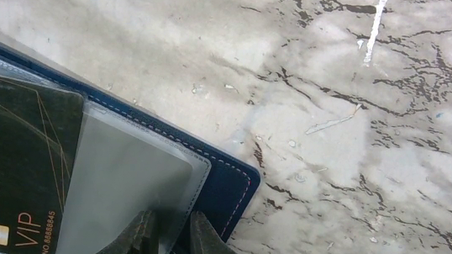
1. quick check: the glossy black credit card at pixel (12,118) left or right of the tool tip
For the glossy black credit card, it's left.
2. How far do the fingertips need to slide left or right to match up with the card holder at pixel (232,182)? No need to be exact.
From here, 2 centimeters to the right.
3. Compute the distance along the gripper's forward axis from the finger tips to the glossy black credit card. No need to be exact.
Approximately 3 centimeters.
